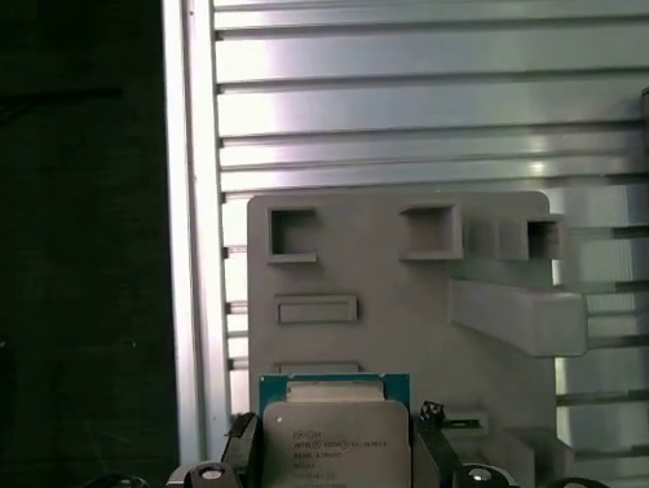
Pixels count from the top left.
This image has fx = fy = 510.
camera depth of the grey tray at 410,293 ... 36.8 centimetres
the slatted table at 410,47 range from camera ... 37.7 centimetres
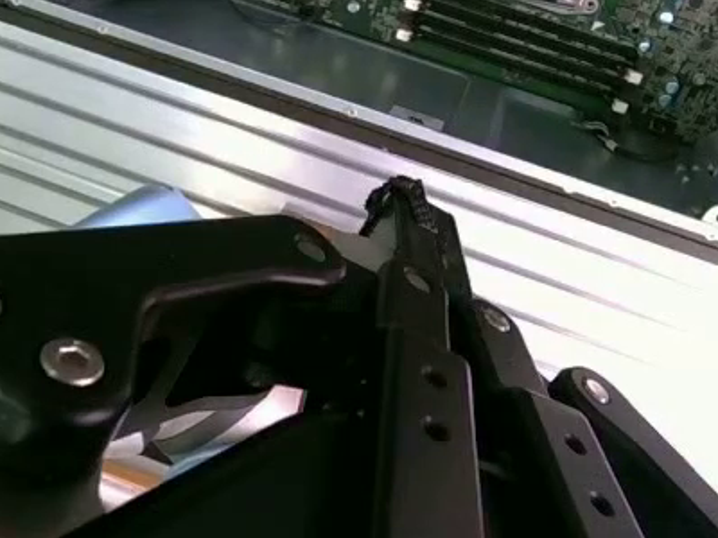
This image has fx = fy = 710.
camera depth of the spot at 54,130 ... 61.9 centimetres
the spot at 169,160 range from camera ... 60.8 centimetres
